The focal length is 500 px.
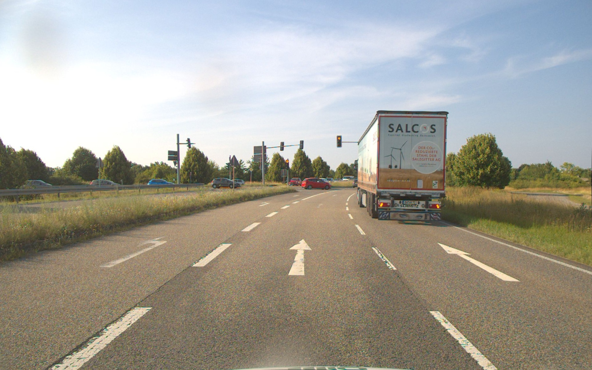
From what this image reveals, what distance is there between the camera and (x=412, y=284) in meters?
7.44

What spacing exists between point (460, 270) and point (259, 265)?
142 inches

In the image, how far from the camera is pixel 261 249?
36.0 ft

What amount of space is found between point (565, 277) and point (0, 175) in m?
41.5

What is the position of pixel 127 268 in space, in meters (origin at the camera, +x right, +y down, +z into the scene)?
(-2.97, 1.41, 8.50)

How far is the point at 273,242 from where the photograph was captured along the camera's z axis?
12227mm

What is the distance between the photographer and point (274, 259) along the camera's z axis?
9.66 meters

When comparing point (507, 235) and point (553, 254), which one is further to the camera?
point (507, 235)

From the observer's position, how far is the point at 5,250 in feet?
30.4

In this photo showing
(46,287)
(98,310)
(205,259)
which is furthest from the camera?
(205,259)

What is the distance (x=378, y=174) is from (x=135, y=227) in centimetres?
850

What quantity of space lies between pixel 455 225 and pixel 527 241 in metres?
5.35

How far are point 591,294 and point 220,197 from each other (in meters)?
24.4

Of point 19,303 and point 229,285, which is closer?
point 19,303

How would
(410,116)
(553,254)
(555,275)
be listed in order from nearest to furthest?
1. (555,275)
2. (553,254)
3. (410,116)

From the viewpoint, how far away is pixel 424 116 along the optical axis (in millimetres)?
18147

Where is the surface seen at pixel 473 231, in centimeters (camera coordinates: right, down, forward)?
(566, 155, 1637)

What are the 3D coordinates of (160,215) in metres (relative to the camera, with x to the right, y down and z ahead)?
(-5.30, 1.19, 18.80)

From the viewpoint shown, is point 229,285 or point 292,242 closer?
point 229,285

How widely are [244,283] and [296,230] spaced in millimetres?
7769

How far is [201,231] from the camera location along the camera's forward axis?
14.7 metres

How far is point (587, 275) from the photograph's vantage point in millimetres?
8731

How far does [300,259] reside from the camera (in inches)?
383
